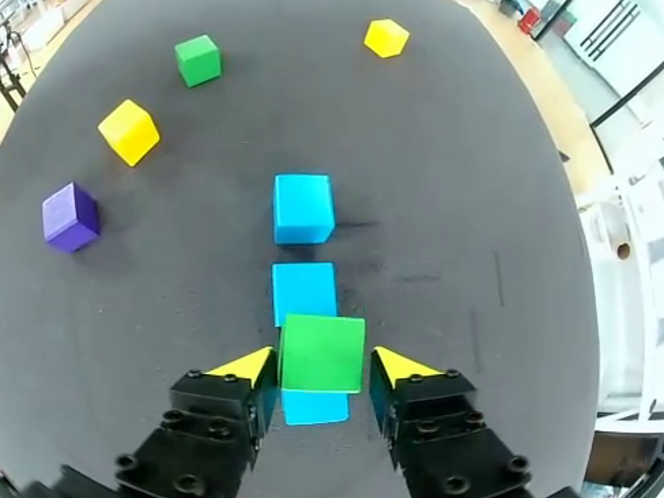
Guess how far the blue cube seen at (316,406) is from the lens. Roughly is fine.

12 cm.

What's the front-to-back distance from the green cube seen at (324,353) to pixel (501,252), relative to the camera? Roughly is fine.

10 cm.

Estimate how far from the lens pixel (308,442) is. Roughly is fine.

14 cm.

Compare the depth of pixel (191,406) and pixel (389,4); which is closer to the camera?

Pixel (191,406).

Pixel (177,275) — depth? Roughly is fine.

15 cm.

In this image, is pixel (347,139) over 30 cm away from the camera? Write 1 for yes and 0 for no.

0

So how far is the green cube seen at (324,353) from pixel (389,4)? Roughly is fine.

45 cm.

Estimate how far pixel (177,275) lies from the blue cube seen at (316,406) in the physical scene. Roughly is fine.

11 cm.

